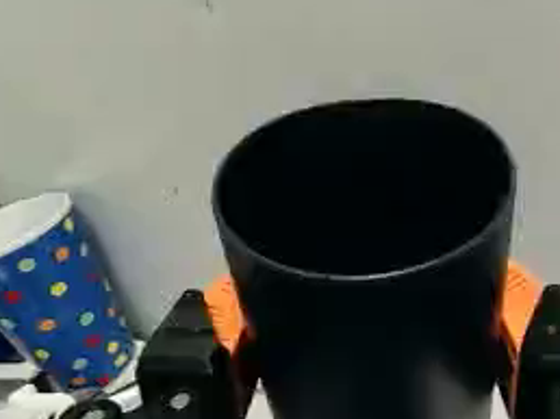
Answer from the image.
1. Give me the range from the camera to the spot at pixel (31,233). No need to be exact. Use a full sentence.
The distance from the camera to the spot at pixel (31,233) comes out to 15 inches.
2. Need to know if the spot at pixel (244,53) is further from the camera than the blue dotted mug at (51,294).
No.
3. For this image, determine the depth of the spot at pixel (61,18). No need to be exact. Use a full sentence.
Relative to the camera, the spot at pixel (61,18) sits at a depth of 13 inches.
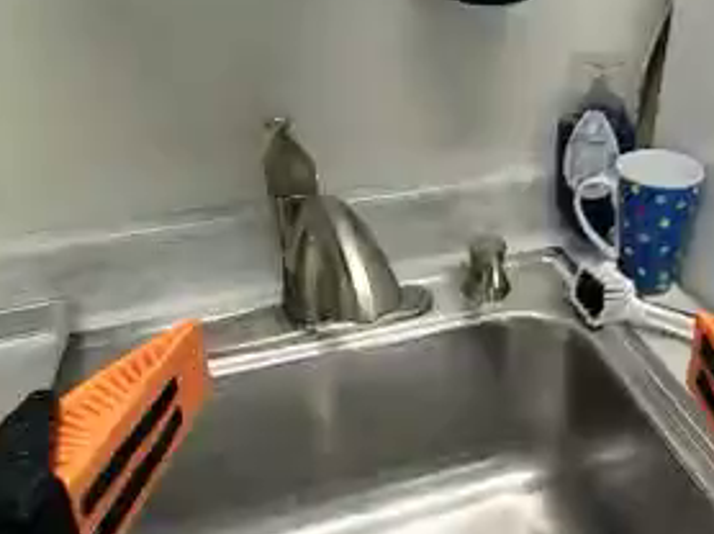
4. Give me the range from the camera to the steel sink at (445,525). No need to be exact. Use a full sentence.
The distance from the camera to the steel sink at (445,525) comes out to 27 inches.
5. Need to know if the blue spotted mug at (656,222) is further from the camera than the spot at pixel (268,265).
No.
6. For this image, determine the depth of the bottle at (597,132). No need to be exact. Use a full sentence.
Relative to the camera, the bottle at (597,132) sits at a depth of 25 inches.
